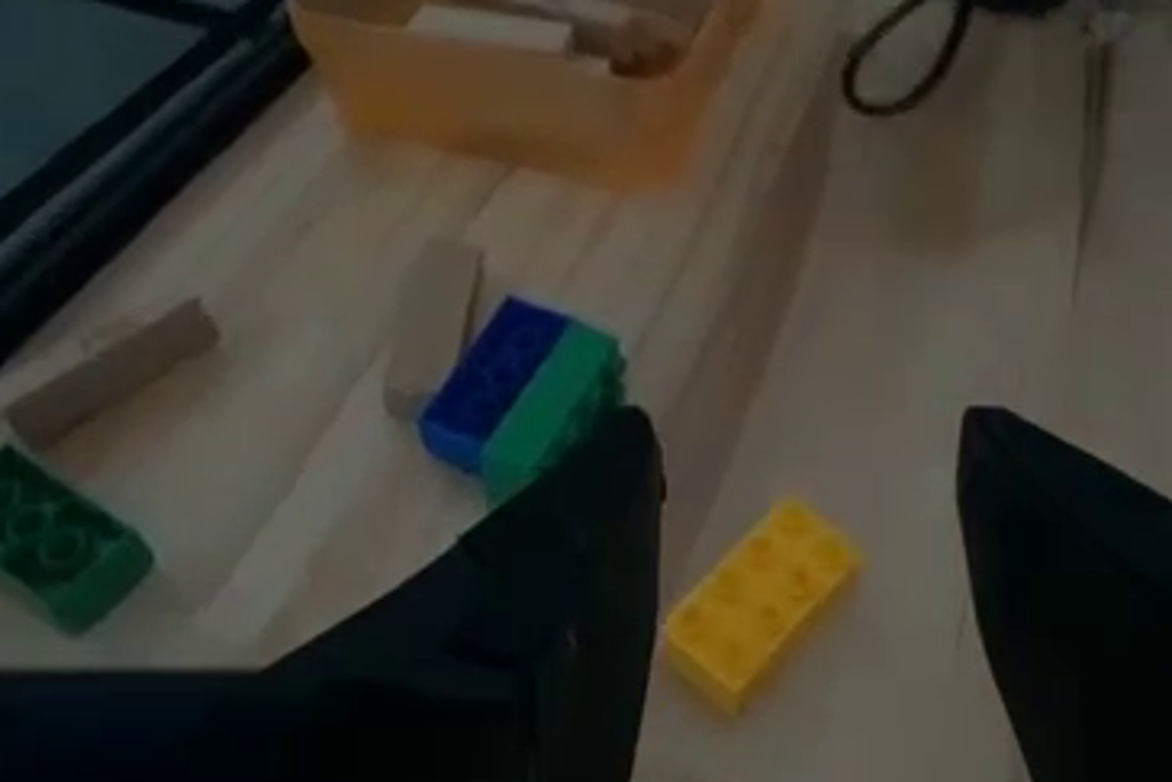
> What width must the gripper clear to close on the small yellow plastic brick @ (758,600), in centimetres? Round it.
3 centimetres
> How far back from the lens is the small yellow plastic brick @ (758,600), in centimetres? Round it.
32 centimetres
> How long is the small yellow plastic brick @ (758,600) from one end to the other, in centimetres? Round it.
7 centimetres
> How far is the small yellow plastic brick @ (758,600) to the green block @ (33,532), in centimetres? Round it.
23 centimetres
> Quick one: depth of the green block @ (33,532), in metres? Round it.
0.33 metres
